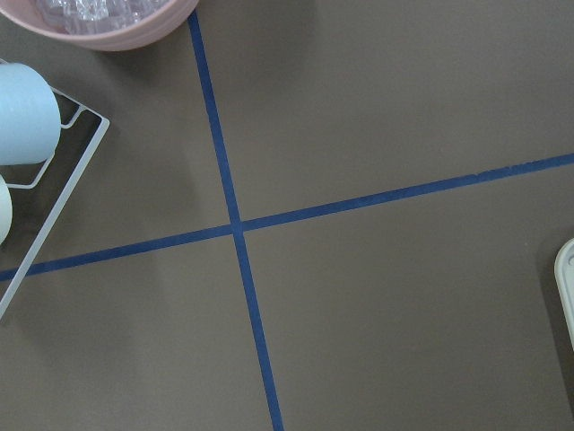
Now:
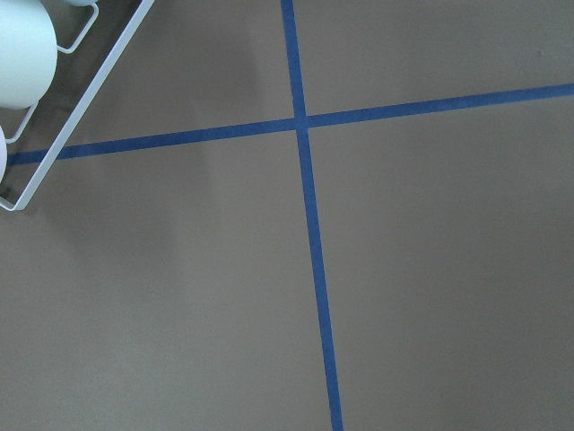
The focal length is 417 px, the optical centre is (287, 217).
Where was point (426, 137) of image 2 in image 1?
[347, 232]
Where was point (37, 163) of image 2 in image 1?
[9, 280]
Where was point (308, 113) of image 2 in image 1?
[242, 219]
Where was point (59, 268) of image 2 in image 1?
[32, 371]
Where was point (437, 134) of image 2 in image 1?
[356, 228]
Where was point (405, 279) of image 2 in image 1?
[342, 359]
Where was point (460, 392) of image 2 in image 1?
out of view
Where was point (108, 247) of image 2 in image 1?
[74, 350]
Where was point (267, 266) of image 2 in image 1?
[217, 356]
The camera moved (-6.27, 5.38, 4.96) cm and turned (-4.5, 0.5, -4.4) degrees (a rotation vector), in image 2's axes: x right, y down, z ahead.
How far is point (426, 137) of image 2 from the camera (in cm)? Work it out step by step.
Same point in image 1: (347, 232)
Lens distortion: small
With the camera's turn undone = (347, 232) rotated by (4.5, -0.5, 4.4) degrees = (343, 204)
Disparity in x = 343 - 426 = -83 px
Pixels from centre = 343 - 287 = 56 px
Depth = (focal length · move right - pixels from centre · move ahead) / disparity = (417 · (-6.27) - 56 · 4.96) / (-83) = (-2614.59 - 277.76) / (-83) = -2892.35 / (-83) = 34.8 cm
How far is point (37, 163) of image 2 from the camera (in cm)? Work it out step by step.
Same point in image 1: (9, 280)
Lens distortion: small
With the camera's turn undone = (9, 280) rotated by (4.5, -0.5, 4.4) degrees = (3, 226)
Disparity in y = 226 - 163 = 63 px
Pixels from centre = 226 - 217 = 9 px
Depth = (focal length · move down - pixels from centre · move ahead) / disparity = (417 · 5.38 - 9 · 4.96) / 63 = (2243.46 - 44.64) / 63 = 2198.82 / 63 = 34.9 cm
